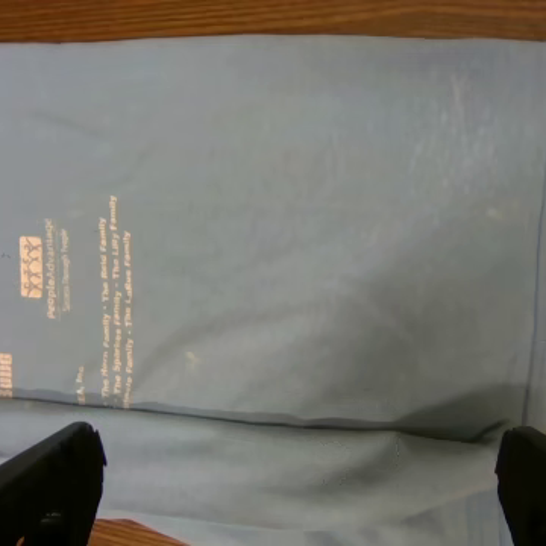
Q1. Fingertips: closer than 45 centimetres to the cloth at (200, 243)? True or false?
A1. True.

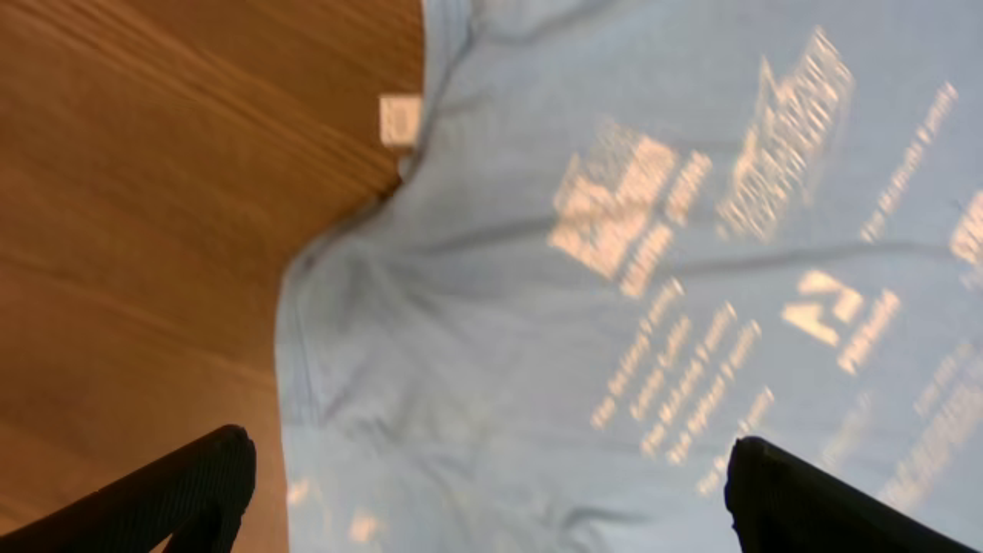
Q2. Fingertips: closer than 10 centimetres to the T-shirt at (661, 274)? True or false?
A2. False.

